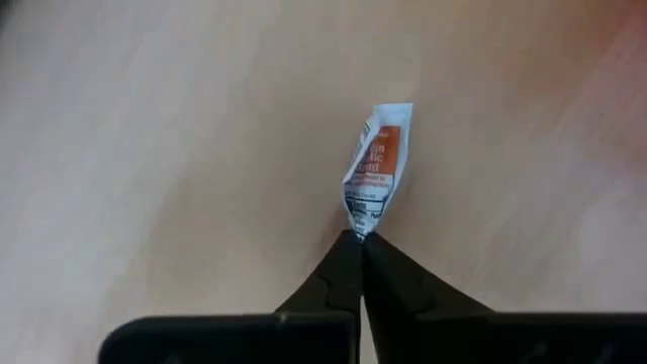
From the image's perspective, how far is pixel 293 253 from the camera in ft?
0.341

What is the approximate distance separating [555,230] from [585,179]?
0.019 m

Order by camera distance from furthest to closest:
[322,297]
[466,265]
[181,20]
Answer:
[466,265], [181,20], [322,297]

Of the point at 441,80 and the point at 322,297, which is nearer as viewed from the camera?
the point at 322,297

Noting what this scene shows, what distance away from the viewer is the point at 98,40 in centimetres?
8.6

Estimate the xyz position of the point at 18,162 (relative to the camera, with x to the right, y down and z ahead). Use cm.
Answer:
(-8.5, -0.6, 9.0)

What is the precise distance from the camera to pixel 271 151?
0.096 m

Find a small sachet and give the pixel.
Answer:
(377, 157)

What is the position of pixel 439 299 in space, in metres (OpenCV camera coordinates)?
(0.021, 0.022, 0.062)

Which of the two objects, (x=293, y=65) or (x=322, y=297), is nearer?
(x=322, y=297)

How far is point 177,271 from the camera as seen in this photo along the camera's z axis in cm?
10.2

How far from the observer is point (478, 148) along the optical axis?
103 millimetres

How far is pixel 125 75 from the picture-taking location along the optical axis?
0.088 meters

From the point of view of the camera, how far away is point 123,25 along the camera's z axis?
0.085 metres

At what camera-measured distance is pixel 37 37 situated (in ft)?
0.276

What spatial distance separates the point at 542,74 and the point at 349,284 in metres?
0.088

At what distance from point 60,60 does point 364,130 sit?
84mm
